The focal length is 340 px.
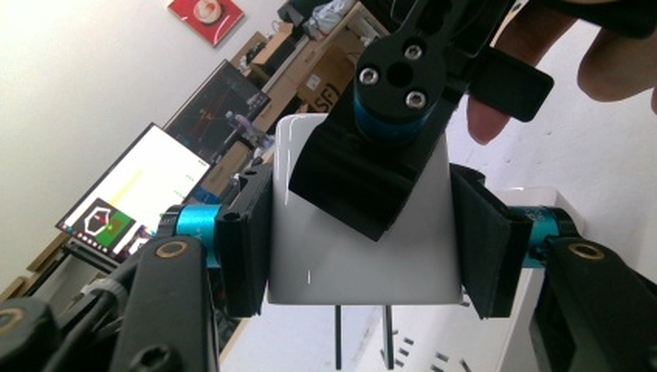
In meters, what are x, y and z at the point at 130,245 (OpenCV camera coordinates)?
(-0.906, 0.273, 1.531)

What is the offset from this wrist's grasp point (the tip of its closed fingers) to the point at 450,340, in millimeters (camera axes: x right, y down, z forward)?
(52, 71, 57)

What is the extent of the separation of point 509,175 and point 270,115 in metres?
2.489

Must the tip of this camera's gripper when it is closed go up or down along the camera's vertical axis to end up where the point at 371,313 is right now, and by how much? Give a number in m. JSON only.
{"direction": "down", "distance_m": 0.098}

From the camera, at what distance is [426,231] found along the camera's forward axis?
0.274 ft

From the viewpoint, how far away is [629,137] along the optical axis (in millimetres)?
197

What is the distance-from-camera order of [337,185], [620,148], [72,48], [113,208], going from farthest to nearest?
[72,48]
[113,208]
[620,148]
[337,185]

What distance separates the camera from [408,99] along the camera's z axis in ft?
0.220

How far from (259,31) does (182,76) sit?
2.636ft

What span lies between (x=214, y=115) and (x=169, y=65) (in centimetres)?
128.5

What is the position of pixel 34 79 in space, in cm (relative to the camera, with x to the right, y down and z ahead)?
(-202.3, -73.0, 229.7)

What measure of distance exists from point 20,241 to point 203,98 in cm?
170.0

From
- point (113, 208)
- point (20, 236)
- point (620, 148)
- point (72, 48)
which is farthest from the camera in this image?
point (72, 48)

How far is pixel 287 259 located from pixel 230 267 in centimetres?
1.7

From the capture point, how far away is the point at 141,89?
2583 millimetres

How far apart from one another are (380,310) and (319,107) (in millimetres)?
2420

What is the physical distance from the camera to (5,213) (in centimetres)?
220.2

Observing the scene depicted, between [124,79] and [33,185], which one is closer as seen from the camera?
[33,185]

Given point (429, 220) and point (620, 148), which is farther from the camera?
point (620, 148)

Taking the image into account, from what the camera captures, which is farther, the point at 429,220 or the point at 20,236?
the point at 20,236

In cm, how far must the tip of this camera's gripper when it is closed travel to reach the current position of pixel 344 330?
21.0

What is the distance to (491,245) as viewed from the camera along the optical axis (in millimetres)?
69

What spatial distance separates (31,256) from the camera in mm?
2249

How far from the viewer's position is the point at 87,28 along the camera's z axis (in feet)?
7.995

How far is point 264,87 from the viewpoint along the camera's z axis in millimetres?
2778

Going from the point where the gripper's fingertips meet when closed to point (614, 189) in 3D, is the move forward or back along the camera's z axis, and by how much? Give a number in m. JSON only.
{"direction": "forward", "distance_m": 0.071}

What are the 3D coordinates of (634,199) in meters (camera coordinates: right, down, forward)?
(0.159, 0.007, 0.174)
